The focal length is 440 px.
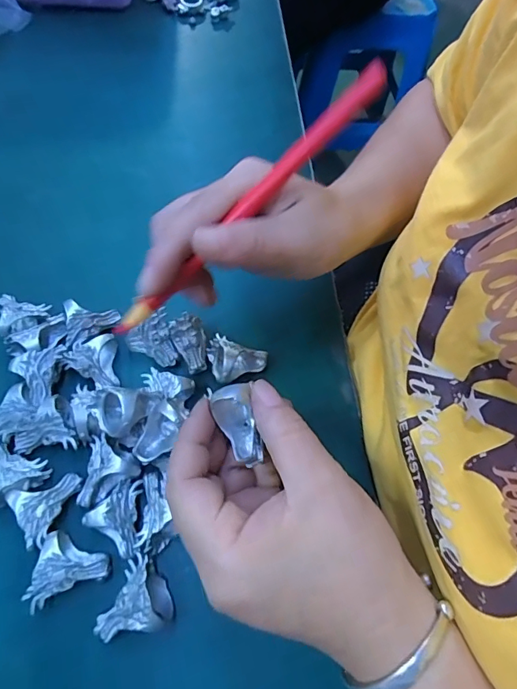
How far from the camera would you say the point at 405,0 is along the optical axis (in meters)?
0.855

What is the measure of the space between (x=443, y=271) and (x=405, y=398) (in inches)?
2.50

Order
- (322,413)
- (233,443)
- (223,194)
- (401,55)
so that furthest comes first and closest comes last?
(401,55) > (322,413) > (233,443) > (223,194)

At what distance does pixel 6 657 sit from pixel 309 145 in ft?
0.945

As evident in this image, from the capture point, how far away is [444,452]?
0.630 feet

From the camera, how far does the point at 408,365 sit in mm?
215

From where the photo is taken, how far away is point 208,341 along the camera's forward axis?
302 mm

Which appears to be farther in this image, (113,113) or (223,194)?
(113,113)

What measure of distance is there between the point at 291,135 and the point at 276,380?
0.830 feet

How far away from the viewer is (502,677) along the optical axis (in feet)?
0.554

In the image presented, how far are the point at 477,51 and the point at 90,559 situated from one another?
35.1 centimetres

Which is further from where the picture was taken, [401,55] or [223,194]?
[401,55]

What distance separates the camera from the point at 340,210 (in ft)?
0.715

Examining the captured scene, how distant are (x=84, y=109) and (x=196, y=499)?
36.9 centimetres

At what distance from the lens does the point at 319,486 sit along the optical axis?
0.183 meters

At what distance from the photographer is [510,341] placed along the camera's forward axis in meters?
0.168

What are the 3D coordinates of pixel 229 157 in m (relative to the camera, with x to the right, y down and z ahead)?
(-0.028, -0.179, 0.398)

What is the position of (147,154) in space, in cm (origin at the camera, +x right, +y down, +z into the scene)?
(-10.0, -17.2, 37.7)

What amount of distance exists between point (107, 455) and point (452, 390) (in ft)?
0.613

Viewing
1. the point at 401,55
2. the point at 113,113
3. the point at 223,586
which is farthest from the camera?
the point at 401,55

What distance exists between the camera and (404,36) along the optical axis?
93.9cm

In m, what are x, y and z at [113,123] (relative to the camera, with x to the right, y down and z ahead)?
(-0.133, -0.204, 0.381)

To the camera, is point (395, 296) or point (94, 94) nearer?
point (395, 296)
